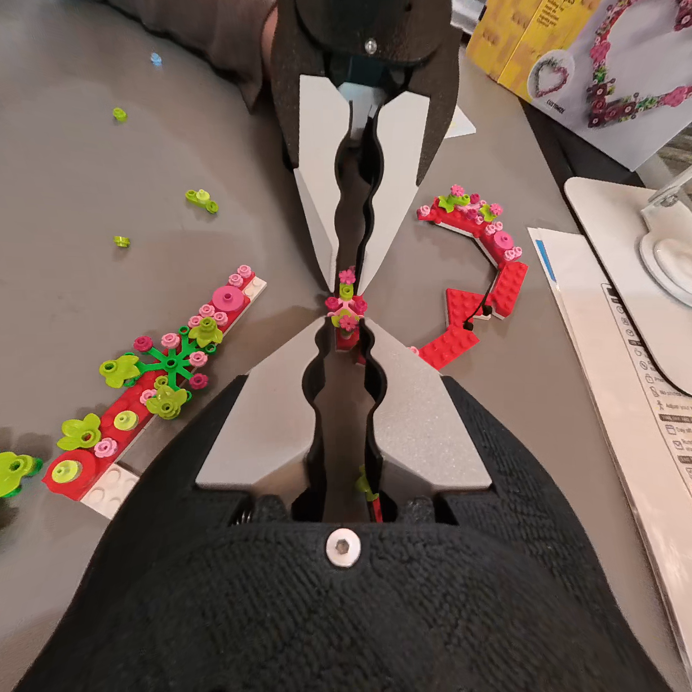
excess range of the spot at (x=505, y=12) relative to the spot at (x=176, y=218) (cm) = 13
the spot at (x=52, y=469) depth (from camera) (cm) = 11
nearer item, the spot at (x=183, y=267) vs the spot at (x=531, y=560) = spot at (x=531, y=560)
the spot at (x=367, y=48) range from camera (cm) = 13
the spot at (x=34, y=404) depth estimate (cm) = 13
